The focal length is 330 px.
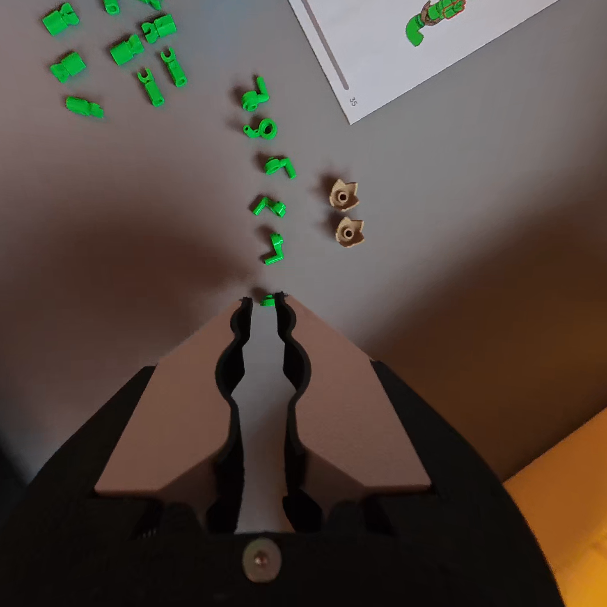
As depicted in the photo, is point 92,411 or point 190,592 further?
point 92,411

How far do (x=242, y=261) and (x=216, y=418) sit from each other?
0.10m

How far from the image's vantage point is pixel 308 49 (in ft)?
0.54

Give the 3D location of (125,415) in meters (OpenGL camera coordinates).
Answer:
(-0.043, -0.027, -0.073)

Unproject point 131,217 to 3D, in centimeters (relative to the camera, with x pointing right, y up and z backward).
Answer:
(-8.4, 4.1, -15.6)

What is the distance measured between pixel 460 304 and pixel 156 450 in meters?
0.17

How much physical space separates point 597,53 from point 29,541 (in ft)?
0.90

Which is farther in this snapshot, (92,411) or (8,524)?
(92,411)

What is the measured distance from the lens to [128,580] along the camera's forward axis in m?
0.04

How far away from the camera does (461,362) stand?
0.607 feet

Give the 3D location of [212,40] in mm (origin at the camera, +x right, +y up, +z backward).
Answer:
(-42, 118, -157)

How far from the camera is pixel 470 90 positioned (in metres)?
0.18

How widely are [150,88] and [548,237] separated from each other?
20.5 centimetres

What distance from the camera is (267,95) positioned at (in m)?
0.16

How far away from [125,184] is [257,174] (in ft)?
0.21

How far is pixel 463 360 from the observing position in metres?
0.18

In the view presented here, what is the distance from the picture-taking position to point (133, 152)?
154mm

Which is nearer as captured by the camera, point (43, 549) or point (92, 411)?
point (43, 549)

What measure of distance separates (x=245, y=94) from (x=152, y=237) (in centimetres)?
7.7

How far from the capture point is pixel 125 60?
150 mm

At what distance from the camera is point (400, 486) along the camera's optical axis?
0.06 meters
